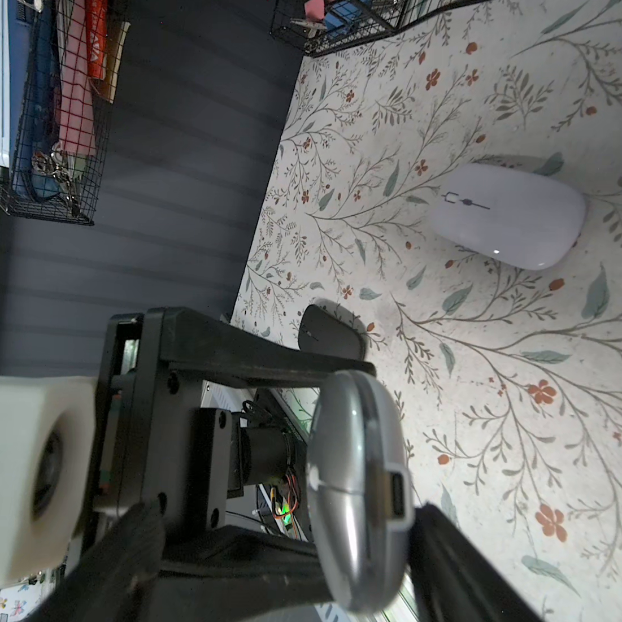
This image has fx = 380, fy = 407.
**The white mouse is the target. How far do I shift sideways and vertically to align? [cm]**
Right 15.1 cm; up 2.5 cm

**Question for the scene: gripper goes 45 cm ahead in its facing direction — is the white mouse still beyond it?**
No

